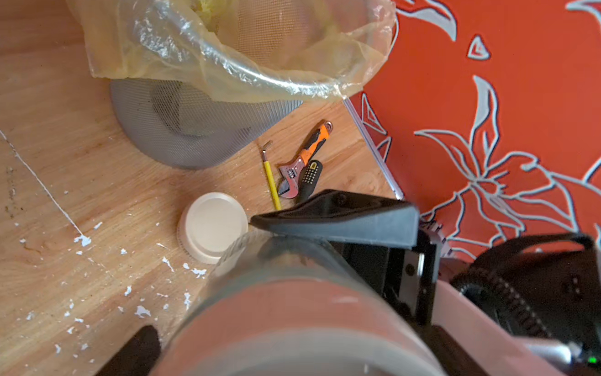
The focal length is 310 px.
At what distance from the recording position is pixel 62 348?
33.4 centimetres

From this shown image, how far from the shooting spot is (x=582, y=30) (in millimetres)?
465

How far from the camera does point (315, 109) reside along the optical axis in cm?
64.8

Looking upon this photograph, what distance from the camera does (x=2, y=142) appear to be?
0.342 meters

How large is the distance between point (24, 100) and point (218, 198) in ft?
0.866

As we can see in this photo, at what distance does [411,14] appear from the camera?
0.613 metres

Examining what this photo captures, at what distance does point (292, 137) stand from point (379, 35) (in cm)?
31.4

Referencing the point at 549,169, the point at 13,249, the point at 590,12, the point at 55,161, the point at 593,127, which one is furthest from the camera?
the point at 549,169

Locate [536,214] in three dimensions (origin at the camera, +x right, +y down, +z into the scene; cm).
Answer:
(46.4, 4.8, 62.6)

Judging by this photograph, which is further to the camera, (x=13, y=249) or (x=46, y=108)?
(x=46, y=108)

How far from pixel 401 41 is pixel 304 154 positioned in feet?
1.041

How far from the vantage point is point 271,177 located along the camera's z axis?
21.04 inches

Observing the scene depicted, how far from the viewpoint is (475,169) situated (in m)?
0.666

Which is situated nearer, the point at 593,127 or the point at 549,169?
the point at 593,127

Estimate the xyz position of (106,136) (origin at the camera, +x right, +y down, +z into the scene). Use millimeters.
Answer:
(-265, -66, 405)

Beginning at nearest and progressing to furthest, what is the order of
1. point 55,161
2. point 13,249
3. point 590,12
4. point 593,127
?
1. point 13,249
2. point 55,161
3. point 590,12
4. point 593,127

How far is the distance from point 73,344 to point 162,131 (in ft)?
0.844

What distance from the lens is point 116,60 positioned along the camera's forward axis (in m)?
0.218

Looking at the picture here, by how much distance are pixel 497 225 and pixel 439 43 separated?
1.266 feet

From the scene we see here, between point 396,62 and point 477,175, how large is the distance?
0.286 m

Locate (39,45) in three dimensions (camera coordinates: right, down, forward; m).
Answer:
(-0.346, -0.178, 0.384)

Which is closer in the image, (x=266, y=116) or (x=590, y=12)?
(x=266, y=116)

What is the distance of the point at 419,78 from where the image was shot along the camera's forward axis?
656mm
